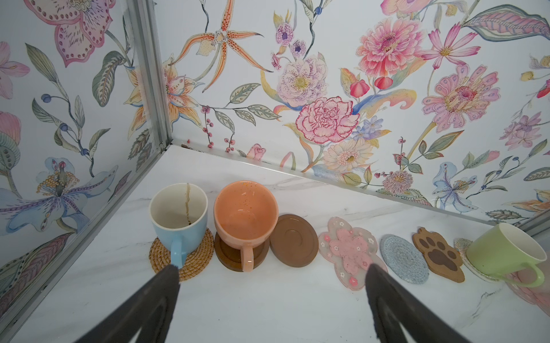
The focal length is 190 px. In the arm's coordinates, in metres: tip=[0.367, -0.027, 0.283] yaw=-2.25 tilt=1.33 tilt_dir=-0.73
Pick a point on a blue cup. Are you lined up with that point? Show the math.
Blue cup: at (178, 206)
Where the gripper would land if lowered vertically: below the image
Offset right in the image ~ -0.125 m
Offset up in the image ~ 0.184 m
Image right, in the arm's axes = (cos(yaw), sin(yaw)) = (cos(-2.25), sin(-2.25)) = (-0.628, -0.778)
Image up, in the arm's axes = (-sin(yaw), cos(yaw)) = (0.778, -0.628)
Move = offset right * image right + offset up * image up = -0.125 * (-0.628, -0.778) + 0.184 * (0.778, -0.628) = (0.222, -0.018) m
Goal = tip + move = (0.367, -0.027) + (0.222, -0.018) = (0.589, -0.045) m
Distance to move = sqrt(0.222**2 + (-0.018)**2) = 0.223 m
Lined up (within 0.02 m)? 0.223 >= 0.02, so no
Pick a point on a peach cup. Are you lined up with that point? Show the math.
Peach cup: at (245, 205)
Where the gripper would land if lowered vertically: below the image
Offset right in the image ~ -0.005 m
Offset up in the image ~ 0.227 m
Image right, in the arm's axes = (cos(yaw), sin(yaw)) = (cos(-2.25), sin(-2.25)) = (-0.628, -0.778)
Image up, in the arm's axes = (-sin(yaw), cos(yaw)) = (0.778, -0.628)
Move = offset right * image right + offset up * image up = -0.005 * (-0.628, -0.778) + 0.227 * (0.778, -0.628) = (0.180, -0.139) m
Goal = tip + move = (0.367, -0.027) + (0.180, -0.139) = (0.547, -0.166) m
Distance to move = sqrt(0.180**2 + (-0.139)**2) = 0.227 m
Lined up (within 0.02 m)? 0.227 >= 0.02, so no
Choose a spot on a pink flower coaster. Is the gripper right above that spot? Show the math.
Pink flower coaster: at (348, 245)
Where the gripper would land if lowered vertically: below the image
Offset right in the image ~ 0.239 m
Offset up in the image ~ 0.184 m
Image right, in the arm's axes = (cos(yaw), sin(yaw)) = (cos(-2.25), sin(-2.25)) = (-0.628, -0.778)
Image up, in the arm's axes = (-sin(yaw), cos(yaw)) = (0.778, -0.628)
Move = offset right * image right + offset up * image up = 0.239 * (-0.628, -0.778) + 0.184 * (0.778, -0.628) = (-0.007, -0.301) m
Goal = tip + move = (0.367, -0.027) + (-0.007, -0.301) = (0.360, -0.328) m
Distance to move = sqrt((-0.007)**2 + (-0.301)**2) = 0.301 m
Lined up (within 0.02 m)? 0.301 >= 0.02, so no
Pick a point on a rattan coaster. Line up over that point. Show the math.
Rattan coaster: at (197, 260)
Where the gripper would land if lowered vertically: below the image
Offset right in the image ~ -0.076 m
Offset up in the image ~ 0.123 m
Image right, in the arm's axes = (cos(yaw), sin(yaw)) = (cos(-2.25), sin(-2.25)) = (-0.628, -0.778)
Image up, in the arm's axes = (-sin(yaw), cos(yaw)) = (0.778, -0.628)
Move = offset right * image right + offset up * image up = -0.076 * (-0.628, -0.778) + 0.123 * (0.778, -0.628) = (0.143, -0.018) m
Goal = tip + move = (0.367, -0.027) + (0.143, -0.018) = (0.510, -0.045) m
Distance to move = sqrt(0.143**2 + (-0.018)**2) = 0.144 m
Lined up already (within 0.02 m)? 0.144 >= 0.02, so no
